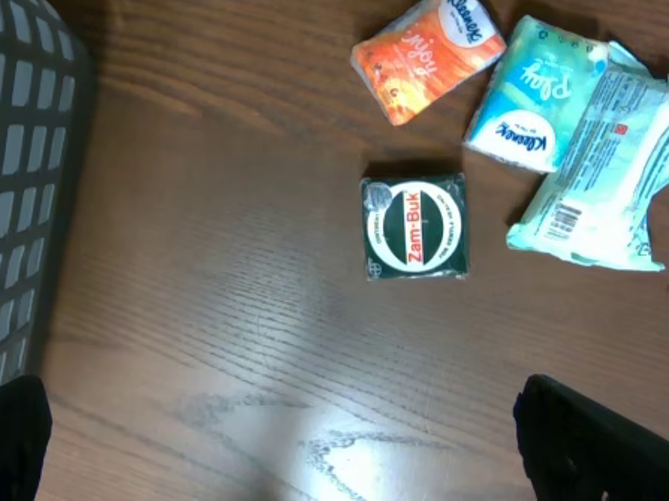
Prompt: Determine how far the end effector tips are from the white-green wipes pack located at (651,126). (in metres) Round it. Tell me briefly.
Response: 0.27 meters from the fingertips.

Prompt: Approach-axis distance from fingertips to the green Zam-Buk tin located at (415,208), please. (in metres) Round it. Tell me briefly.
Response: Around 0.20 meters to go.

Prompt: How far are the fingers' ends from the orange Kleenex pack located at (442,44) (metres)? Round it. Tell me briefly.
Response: 0.24 meters away.

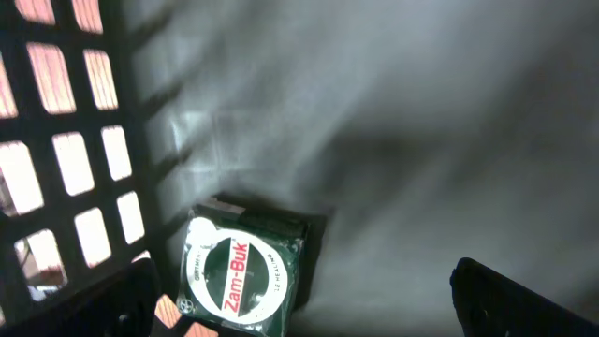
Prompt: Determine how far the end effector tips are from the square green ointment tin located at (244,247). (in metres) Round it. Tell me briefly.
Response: 0.07 meters from the fingertips.

